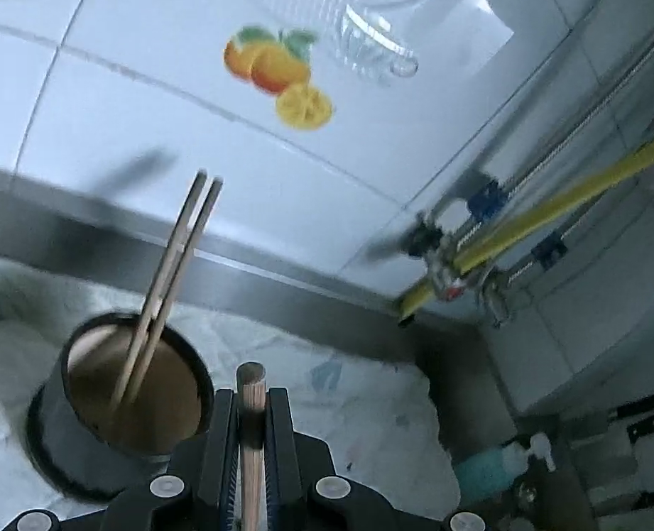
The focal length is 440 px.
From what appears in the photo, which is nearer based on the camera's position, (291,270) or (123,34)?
(123,34)

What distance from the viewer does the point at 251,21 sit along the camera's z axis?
25.1cm

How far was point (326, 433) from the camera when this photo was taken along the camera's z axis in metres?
0.466

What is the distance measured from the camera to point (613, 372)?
26.22 inches

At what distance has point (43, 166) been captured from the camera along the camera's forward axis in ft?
0.884

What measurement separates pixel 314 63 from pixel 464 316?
46.8cm

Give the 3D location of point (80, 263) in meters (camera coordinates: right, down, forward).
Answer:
(-0.197, -0.004, 0.313)

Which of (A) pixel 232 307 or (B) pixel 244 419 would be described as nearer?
(B) pixel 244 419

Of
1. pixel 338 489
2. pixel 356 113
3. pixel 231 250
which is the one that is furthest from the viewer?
pixel 231 250

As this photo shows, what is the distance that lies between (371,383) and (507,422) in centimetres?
22.5

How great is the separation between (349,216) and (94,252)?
0.757 feet

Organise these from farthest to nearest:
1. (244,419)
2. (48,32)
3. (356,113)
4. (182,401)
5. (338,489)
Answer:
1. (356,113)
2. (182,401)
3. (48,32)
4. (244,419)
5. (338,489)

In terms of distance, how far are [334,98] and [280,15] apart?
0.080m

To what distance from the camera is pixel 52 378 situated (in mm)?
219

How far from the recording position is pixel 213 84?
0.276 m

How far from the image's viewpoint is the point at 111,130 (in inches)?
10.75

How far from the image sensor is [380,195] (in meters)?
0.407

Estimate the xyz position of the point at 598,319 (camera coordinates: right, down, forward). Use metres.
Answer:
(0.396, 0.070, 0.541)

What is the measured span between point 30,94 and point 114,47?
6.7 centimetres

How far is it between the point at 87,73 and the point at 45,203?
10.2 centimetres

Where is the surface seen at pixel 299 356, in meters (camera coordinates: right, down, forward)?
(-0.029, 0.099, 0.472)

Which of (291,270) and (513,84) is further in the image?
(291,270)

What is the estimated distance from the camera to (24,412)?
10.21 inches
